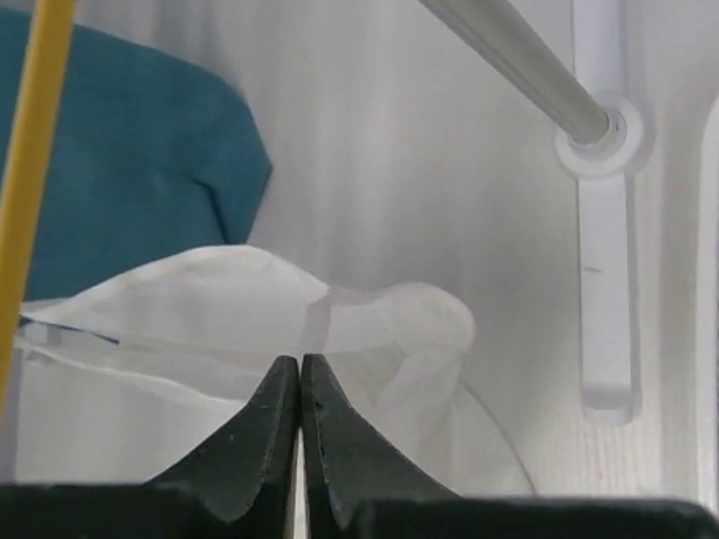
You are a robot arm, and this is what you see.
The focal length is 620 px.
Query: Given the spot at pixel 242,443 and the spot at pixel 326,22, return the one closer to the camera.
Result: The spot at pixel 242,443.
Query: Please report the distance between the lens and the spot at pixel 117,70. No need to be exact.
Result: 53 centimetres.
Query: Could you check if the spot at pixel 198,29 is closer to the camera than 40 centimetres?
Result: No.
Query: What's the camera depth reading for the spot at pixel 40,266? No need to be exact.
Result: 46 centimetres.
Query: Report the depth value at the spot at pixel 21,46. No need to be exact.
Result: 47 centimetres.
